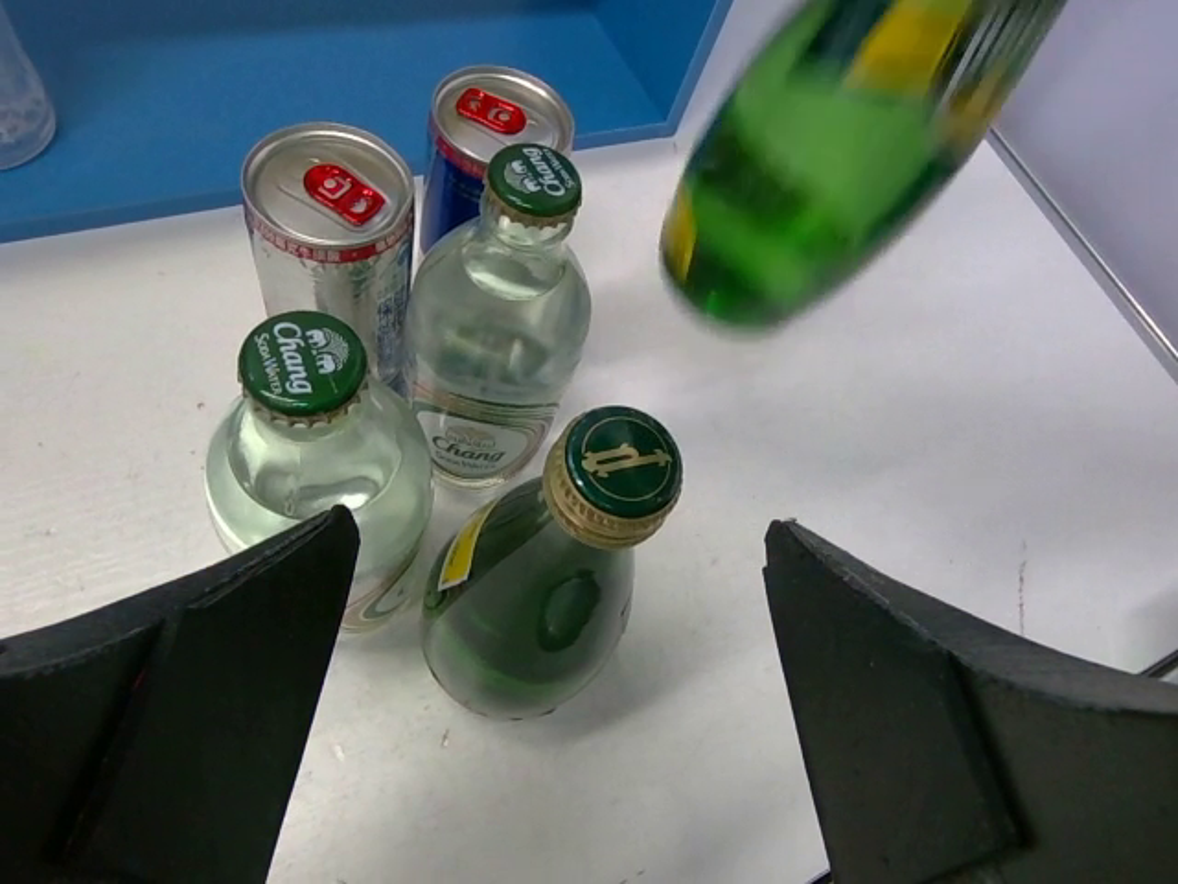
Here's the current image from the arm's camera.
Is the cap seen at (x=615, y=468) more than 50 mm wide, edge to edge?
No
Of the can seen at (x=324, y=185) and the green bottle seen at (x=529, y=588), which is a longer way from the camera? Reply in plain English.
I think the can.
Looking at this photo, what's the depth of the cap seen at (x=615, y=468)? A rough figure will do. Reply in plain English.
145 mm.
